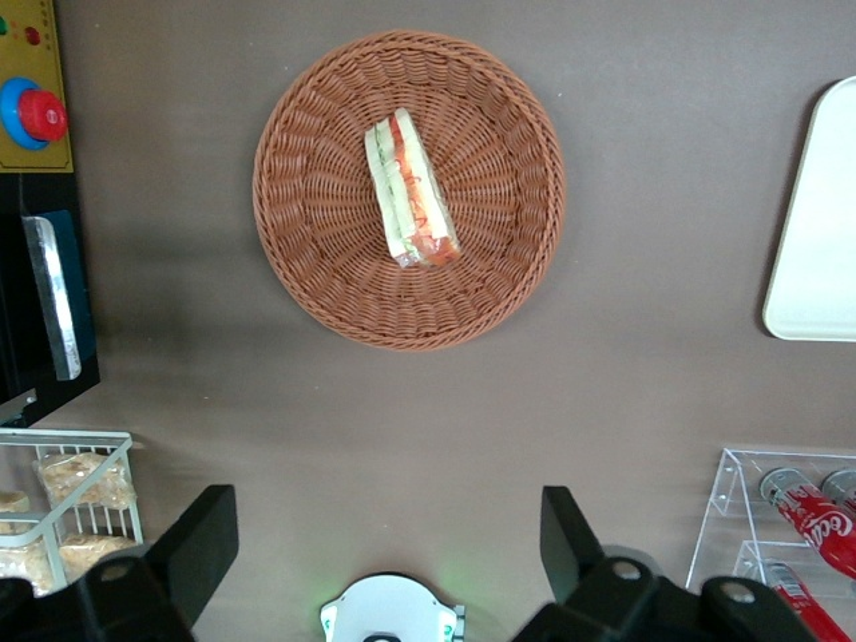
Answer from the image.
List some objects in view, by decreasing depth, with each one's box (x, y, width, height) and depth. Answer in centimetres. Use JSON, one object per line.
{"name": "clear acrylic bin", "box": [686, 448, 170, 190], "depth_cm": 66.3}
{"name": "wrapped bread", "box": [60, 534, 76, 49], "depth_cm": 62.9}
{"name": "wrapped bread", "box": [36, 452, 100, 58], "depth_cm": 59.7}
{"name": "red soda bottle", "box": [764, 562, 88, 80], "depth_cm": 57.0}
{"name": "white tray", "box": [764, 76, 92, 265], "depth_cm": 55.8}
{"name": "red soda bottle", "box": [760, 468, 96, 111], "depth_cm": 55.0}
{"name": "round brown wicker basket", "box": [254, 31, 310, 319], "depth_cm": 50.8}
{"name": "clear acrylic bin", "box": [0, 428, 143, 165], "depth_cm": 49.1}
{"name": "wrapped sandwich", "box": [365, 108, 95, 160], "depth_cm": 42.6}

